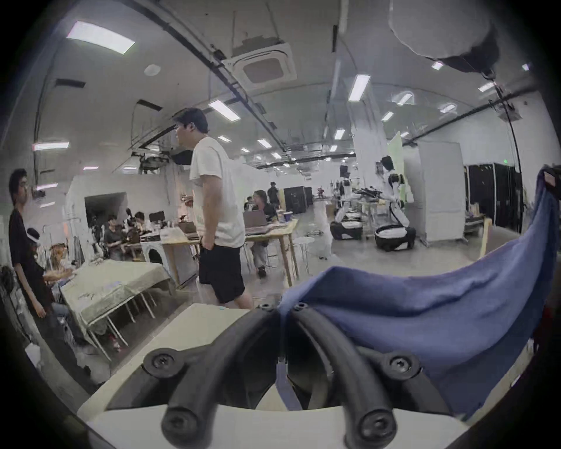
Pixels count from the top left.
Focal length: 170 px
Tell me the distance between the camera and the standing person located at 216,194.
2.6 feet
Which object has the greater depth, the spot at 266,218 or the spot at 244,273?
the spot at 244,273
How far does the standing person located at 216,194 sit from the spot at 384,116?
25.4 feet
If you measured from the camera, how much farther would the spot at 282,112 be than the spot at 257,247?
12.3 feet
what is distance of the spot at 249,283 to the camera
7.1 feet
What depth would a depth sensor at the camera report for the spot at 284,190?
24.6 feet
